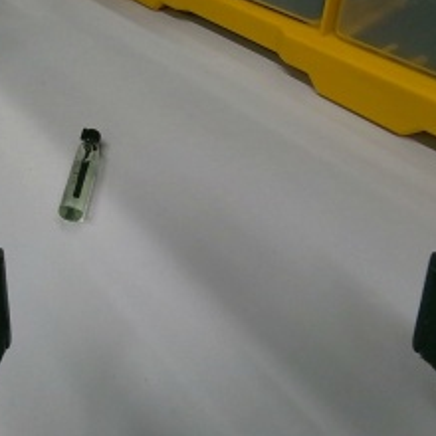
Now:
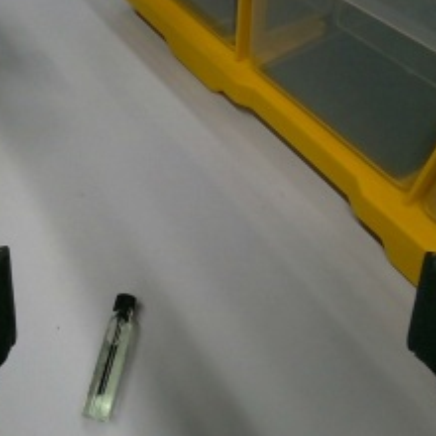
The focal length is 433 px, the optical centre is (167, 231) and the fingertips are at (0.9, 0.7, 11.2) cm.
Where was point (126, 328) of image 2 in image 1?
[94, 154]
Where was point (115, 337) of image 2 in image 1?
[85, 157]
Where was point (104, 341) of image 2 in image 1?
[74, 162]
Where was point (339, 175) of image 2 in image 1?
[265, 32]
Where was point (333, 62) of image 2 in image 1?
out of view
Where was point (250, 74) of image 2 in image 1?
out of view
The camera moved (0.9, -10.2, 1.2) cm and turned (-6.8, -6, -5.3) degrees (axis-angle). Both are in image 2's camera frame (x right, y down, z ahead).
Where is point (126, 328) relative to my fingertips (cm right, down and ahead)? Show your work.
Same point in image 1: (94, 154)
Lens distortion: small
With the camera's turn undone = (94, 154) rotated by (6.8, 6, 5.3) degrees = (148, 96)
Parallax in y = 96 - 328 = -232 px
Pixels from centre = 96 - 231 = -135 px
Depth = (focal length * move down - pixels from centre * move ahead) / parallax = (433 * (-10.2) - (-135) * 1.2) / (-232) = (-4416.6 - (-162)) / (-232) = -4254.6 / (-232) = 18.3 cm
Right of the camera = (x - centre x) * depth / focal length = (126 - 167) * 18.3 / 433 = -1.7 cm
Down from the camera = (y - centre y) * depth / focal length = (328 - 231) * 18.3 / 433 = 4.1 cm
Offset = (right, down, depth) - fingertips = (-1.7, 4.1, 18.3) - (0.9, 0.7, 11.2) = (-2.6, 3.4, 7.1) cm
Would closing now pinch that exact spot? no
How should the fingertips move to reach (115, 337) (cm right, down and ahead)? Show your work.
Same point in image 1: (85, 157)
Lens distortion: small
With the camera's turn undone = (85, 157) rotated by (6.8, 6, 5.3) degrees = (139, 99)
Parallax in y = 99 - 337 = -238 px
Pixels from centre = 99 - 231 = -132 px
Depth = (focal length * move down - pixels from centre * move ahead) / parallax = (433 * (-10.2) - (-132) * 1.2) / (-238) = (-4416.6 - (-158.4)) / (-238) = -4258.2 / (-238) = 17.9 cm
Right of the camera = (x - centre x) * depth / focal length = (115 - 167) * 17.9 / 433 = -2.1 cm
Down from the camera = (y - centre y) * depth / focal length = (337 - 231) * 17.9 / 433 = 4.4 cm
Offset = (right, down, depth) - fingertips = (-2.1, 4.4, 17.9) - (0.9, 0.7, 11.2) = (-3.0, 3.7, 6.7) cm
Would closing now pinch that exact spot? no
